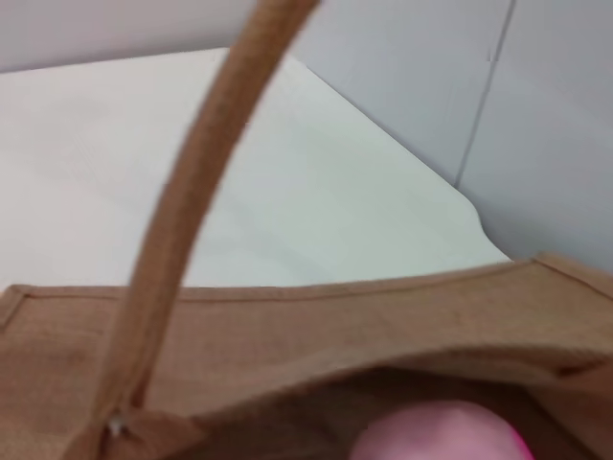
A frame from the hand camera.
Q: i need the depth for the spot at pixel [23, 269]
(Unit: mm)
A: Approx. 399 mm
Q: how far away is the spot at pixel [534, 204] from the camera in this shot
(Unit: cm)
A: Approx. 48.6 cm
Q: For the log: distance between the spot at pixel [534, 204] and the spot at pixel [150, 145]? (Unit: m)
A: Approx. 0.342 m
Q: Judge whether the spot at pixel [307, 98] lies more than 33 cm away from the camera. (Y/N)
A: Y
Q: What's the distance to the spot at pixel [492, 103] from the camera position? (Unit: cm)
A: Approx. 49.8 cm
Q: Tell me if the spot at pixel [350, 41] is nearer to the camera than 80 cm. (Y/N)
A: Y
